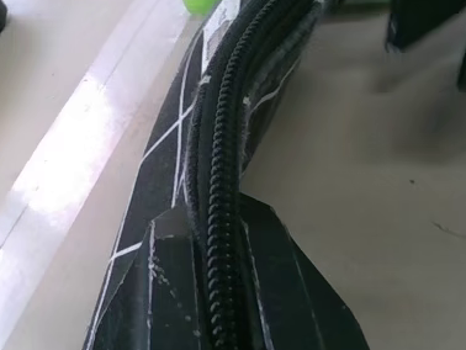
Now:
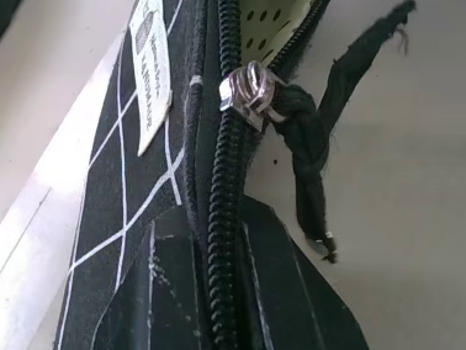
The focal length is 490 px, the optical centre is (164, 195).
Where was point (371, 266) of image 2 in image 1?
hidden
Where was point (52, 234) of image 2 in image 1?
[8, 279]
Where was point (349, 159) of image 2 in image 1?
hidden
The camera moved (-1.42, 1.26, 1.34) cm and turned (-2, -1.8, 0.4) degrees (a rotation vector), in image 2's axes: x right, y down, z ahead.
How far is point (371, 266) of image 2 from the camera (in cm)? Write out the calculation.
Match in image 1: hidden, so can't triangulate
Depth by eye ≈ 12.0 cm
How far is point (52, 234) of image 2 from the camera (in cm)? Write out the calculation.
Match in image 1: (8, 279)
Lens distortion: small
Corrected for the turn = (8, 279) rotated by (2, 1.8, -0.4) degrees = (26, 262)
Parallax in y = 262 − 234 = 28 px
Pixels from centre = 262 − 195 = 67 px
Depth = (focal length × move down − pixels from centre × move ahead) / parallax = (490 × 1.26 − 67 × 1.34) / 28 = (617.4 − 89.78) / 28 = 527.62 / 28 = 18.8 cm
